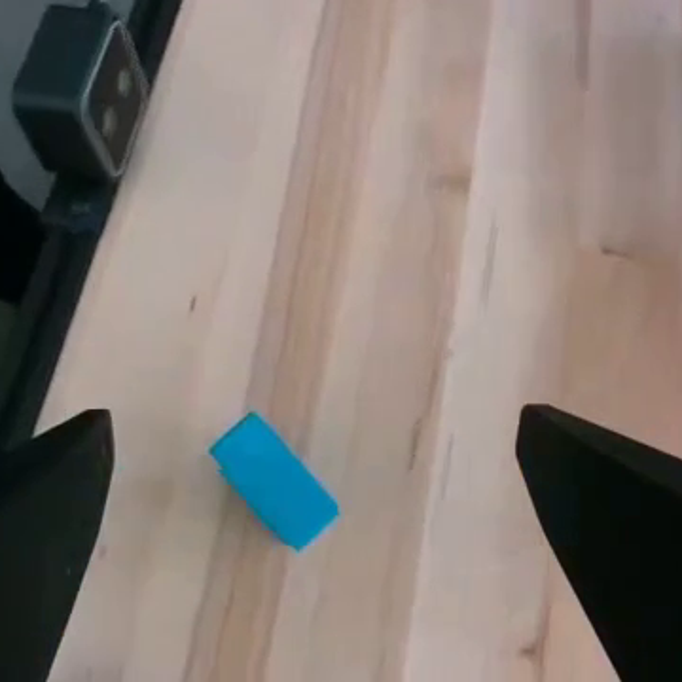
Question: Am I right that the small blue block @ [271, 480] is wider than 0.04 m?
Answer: No

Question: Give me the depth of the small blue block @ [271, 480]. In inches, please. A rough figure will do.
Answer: 6 in

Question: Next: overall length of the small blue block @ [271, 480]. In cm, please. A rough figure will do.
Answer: 4 cm

